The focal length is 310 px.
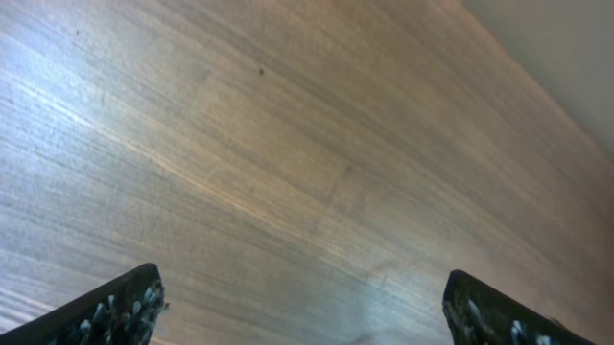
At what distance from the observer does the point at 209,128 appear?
279mm

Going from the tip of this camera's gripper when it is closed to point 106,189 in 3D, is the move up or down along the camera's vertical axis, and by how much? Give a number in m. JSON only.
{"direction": "up", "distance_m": 0.021}

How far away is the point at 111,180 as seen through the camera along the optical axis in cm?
24.7

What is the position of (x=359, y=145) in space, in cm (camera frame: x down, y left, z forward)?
(-3.1, -5.6, 34.1)

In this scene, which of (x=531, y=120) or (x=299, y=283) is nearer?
(x=299, y=283)

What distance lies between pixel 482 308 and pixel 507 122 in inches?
17.76

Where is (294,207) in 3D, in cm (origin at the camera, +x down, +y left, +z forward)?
(3.3, 1.3, 30.7)

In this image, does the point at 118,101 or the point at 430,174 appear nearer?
the point at 118,101

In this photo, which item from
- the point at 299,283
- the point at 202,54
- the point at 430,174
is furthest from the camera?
the point at 430,174

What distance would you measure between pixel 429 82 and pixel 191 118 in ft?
0.935

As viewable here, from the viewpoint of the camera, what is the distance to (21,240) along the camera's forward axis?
222 mm

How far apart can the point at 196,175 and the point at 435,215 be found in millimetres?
279

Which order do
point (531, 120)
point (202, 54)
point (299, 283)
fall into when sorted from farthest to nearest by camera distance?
point (531, 120) > point (299, 283) > point (202, 54)

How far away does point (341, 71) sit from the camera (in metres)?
0.337

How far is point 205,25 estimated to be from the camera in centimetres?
28.3

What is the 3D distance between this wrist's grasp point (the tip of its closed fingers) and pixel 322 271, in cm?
23.0

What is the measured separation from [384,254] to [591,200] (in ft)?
1.408

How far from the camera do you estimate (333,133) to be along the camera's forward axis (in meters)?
0.329

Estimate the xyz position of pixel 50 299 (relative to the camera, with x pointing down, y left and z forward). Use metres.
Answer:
(0.093, 0.190, 0.227)

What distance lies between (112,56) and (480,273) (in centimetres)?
47.2

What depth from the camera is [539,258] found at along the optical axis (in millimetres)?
455

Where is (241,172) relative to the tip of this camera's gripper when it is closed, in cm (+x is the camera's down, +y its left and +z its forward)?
(-3.4, 6.0, 19.3)

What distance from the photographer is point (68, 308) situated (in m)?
0.064

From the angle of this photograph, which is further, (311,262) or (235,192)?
(311,262)

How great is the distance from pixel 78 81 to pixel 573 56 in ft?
1.913

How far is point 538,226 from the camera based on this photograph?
18.03 inches

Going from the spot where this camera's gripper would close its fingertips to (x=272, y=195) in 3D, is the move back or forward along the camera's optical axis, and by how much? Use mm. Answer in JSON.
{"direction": "forward", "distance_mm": 203}
